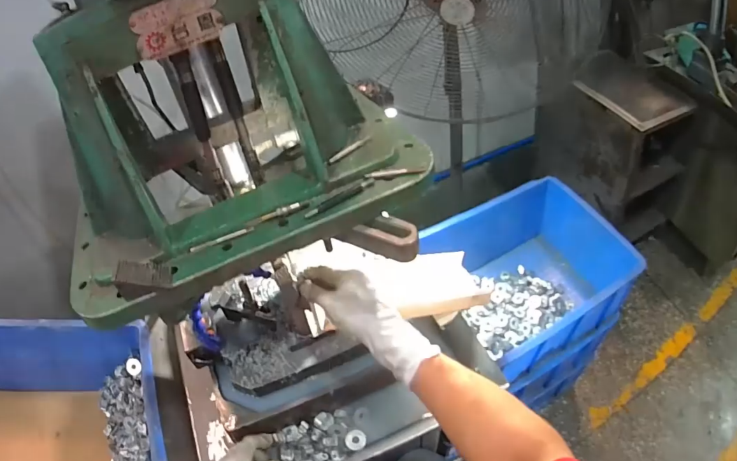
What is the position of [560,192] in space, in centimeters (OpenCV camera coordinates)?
(48.9, -9.7, 100.4)

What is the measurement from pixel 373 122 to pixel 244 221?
0.632 ft

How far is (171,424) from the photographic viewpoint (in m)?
0.56

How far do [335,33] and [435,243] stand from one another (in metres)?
0.56

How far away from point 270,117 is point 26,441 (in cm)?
74.3

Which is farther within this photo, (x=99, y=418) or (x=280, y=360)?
(x=99, y=418)

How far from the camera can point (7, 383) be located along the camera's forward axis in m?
0.58

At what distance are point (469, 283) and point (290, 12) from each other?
49.2 centimetres

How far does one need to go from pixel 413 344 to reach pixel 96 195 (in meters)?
0.36

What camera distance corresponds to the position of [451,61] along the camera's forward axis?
1017mm

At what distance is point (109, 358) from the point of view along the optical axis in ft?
2.22

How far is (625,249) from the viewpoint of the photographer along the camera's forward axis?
855 millimetres

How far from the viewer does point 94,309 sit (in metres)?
0.32

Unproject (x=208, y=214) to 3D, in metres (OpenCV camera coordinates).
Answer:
(-0.144, -0.016, 0.372)

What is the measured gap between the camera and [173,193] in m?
0.92

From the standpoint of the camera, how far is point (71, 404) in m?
0.68

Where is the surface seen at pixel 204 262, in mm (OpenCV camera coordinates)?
(-141, 27, 350)

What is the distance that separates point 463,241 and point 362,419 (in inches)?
22.93

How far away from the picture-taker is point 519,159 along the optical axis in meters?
1.64
